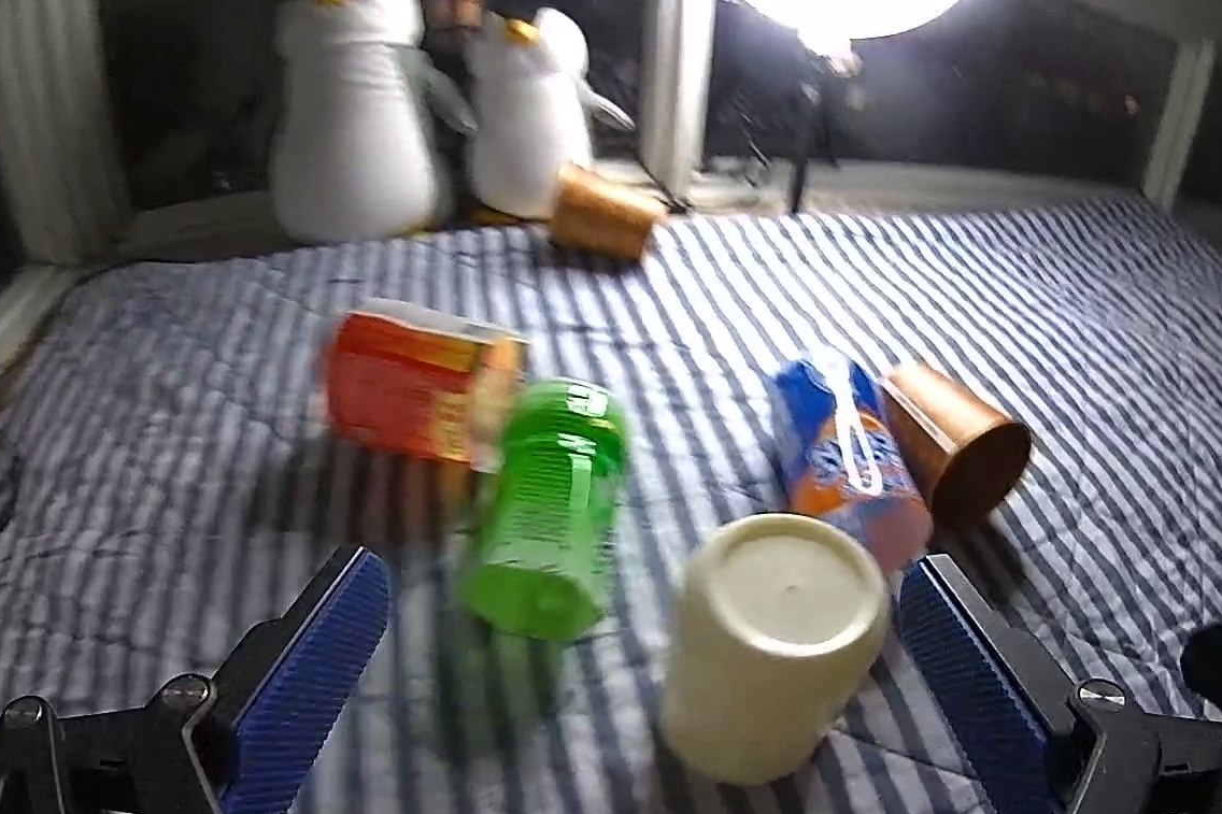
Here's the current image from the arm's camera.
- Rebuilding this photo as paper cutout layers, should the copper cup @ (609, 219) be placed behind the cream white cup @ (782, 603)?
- Yes
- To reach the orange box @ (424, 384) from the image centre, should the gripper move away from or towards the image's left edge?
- Towards
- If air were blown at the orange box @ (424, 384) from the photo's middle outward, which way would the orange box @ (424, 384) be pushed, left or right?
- Left
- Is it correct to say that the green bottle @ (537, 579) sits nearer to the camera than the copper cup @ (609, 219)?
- Yes
